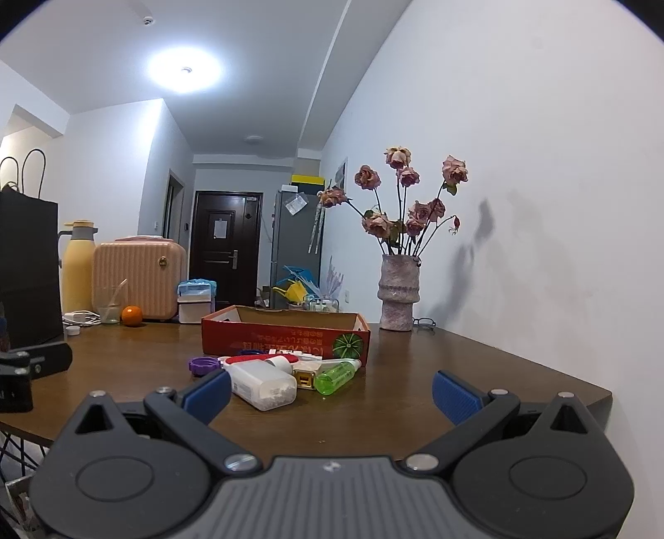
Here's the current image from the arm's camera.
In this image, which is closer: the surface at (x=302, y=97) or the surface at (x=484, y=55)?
the surface at (x=484, y=55)
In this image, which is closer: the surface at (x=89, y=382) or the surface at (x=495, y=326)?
the surface at (x=89, y=382)
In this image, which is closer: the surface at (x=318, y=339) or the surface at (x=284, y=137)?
the surface at (x=318, y=339)
